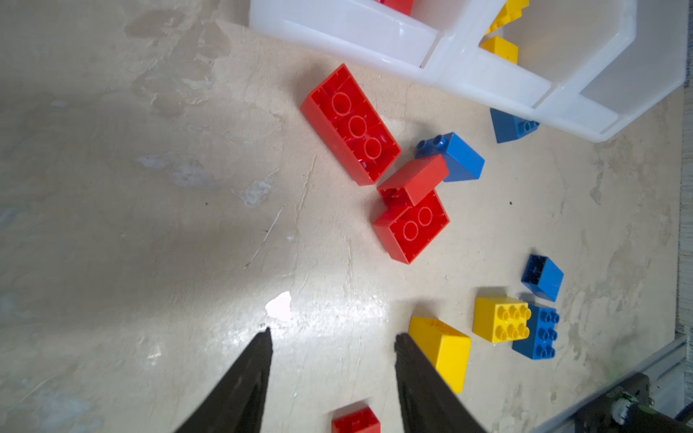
In this gripper-camera view, which is closer to the fingertips: the blue square lego at column 465, row 163 or the red lego at column 338, row 110?
Answer:
the red lego
Looking at the picture, would you say the small yellow lego at column 444, row 343 is left or right of the red lego at column 338, row 110?
Answer:
right
For reaching the small yellow lego at column 444, row 343, does the blue square lego at column 465, row 163 go up or down in the picture?
Answer:
down
